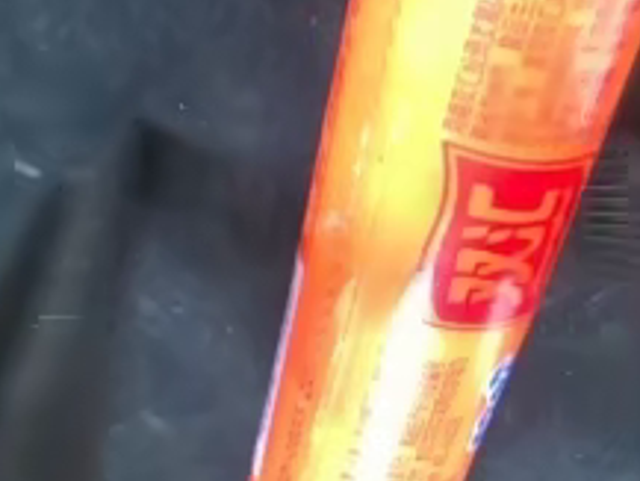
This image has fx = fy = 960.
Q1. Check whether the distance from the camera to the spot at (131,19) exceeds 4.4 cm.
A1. yes

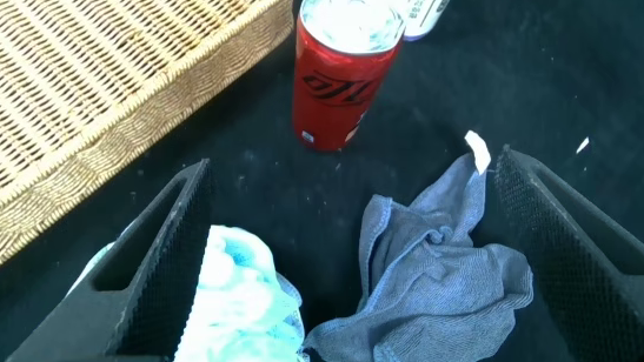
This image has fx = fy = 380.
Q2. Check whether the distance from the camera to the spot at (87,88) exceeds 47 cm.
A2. no

